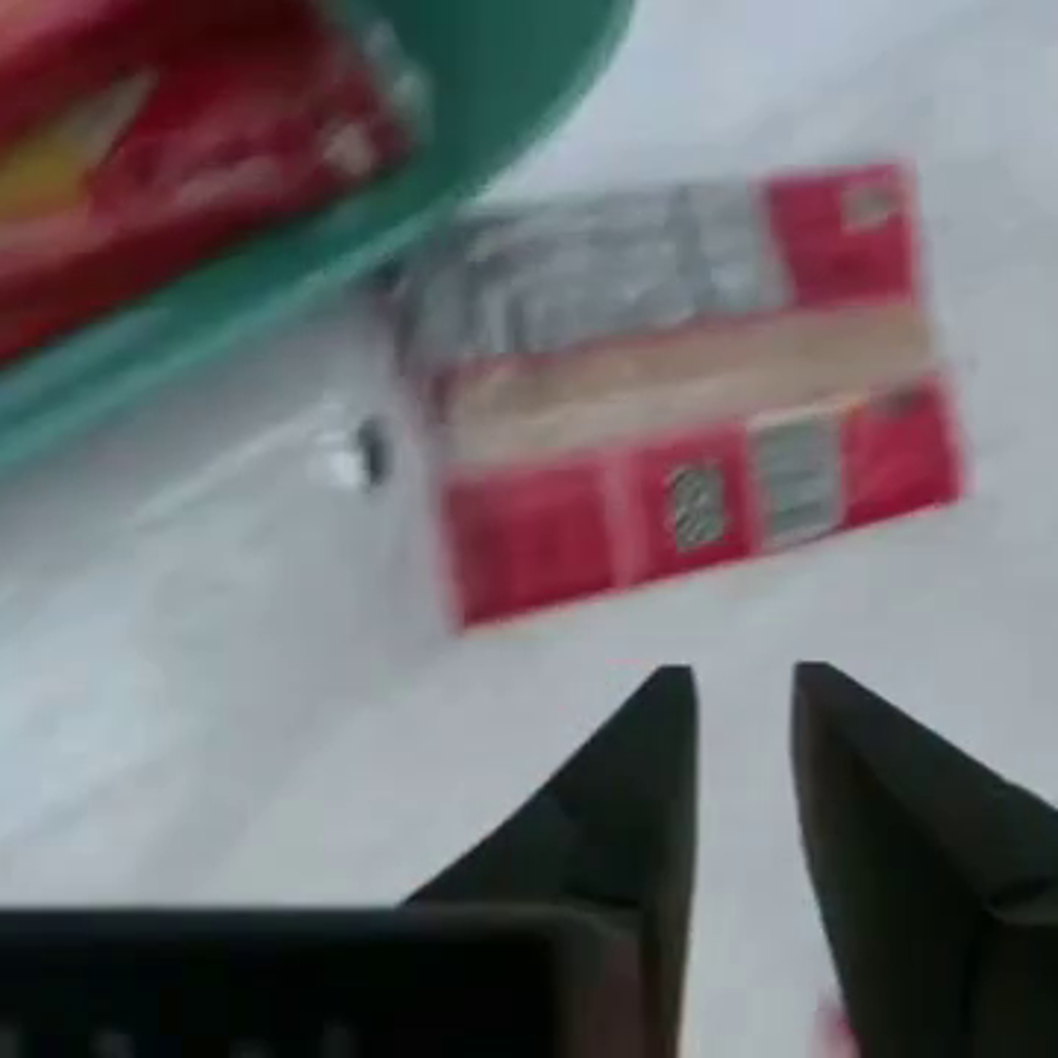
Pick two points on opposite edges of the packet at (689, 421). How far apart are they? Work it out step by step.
True span ≈ 10.4 cm
Edge pixels: (641, 192), (720, 562)
Apparent span = sqrt((720 - 641)^2 + (562 - 192)^2) = 378 px
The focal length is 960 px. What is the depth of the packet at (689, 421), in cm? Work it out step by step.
Depth = focal length * true span / apparent span = 960 * 10.4 / 378 = 26.4 cm
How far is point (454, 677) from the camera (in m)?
0.250
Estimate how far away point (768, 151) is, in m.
0.278
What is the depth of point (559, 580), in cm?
25.0
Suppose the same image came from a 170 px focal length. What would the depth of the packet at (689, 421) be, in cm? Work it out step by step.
Depth = focal length * true span / apparent span = 170 * 10.4 / 378 = 4.7 cm
